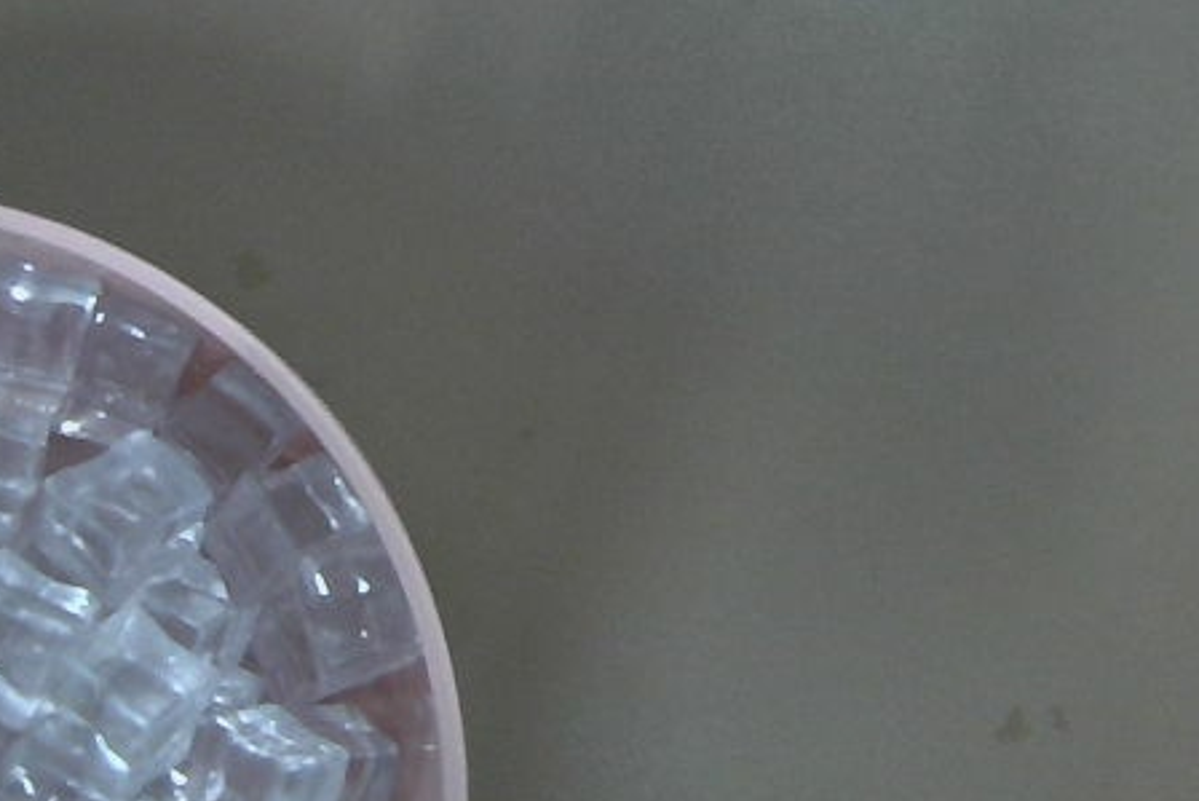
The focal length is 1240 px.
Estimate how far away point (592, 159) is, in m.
0.30
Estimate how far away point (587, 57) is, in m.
0.30
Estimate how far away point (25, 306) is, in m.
0.24
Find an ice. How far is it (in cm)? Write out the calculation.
Location: (137, 349)
Endpoints: (82, 361), (171, 396)
Apparent size = sqrt((171 - 82)^2 + (396 - 361)^2) = 96 px
Real size: about 1.8 cm
Distance from the camera = focal length * real size / apparent size = 1240 * 1.8 / 96 = 23.2 cm
